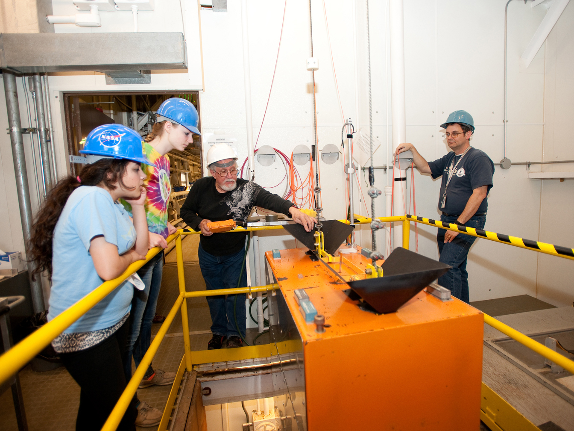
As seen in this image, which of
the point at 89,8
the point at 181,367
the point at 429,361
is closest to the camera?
the point at 429,361

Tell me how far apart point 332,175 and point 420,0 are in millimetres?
1876

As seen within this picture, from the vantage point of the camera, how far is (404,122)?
262 centimetres

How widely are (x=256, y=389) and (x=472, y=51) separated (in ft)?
12.3

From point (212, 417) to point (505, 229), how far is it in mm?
3430

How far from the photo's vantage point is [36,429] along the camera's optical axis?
1757 millimetres

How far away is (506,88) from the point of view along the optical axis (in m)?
2.97

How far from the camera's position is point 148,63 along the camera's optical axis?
2.28 m

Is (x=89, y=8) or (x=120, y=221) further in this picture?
(x=89, y=8)

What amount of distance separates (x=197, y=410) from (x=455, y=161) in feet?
9.02

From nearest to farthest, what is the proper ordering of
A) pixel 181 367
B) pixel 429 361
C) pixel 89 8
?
pixel 429 361 < pixel 181 367 < pixel 89 8

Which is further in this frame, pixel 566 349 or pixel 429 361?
pixel 566 349

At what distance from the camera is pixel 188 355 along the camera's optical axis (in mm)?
2102

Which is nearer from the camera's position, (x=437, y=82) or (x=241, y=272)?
(x=241, y=272)

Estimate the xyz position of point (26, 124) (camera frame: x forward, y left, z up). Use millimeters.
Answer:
(2506, 2281, 795)

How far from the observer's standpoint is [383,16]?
267 cm

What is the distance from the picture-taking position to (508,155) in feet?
10.0

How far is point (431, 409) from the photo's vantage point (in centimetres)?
98

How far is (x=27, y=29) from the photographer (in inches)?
91.4

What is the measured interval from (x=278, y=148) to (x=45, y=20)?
2.19 metres

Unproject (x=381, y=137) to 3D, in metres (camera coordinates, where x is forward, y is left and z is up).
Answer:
(2.81, -0.93, 0.77)

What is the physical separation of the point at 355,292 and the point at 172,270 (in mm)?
4140

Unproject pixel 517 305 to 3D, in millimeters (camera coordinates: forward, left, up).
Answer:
(3043, -2451, -952)
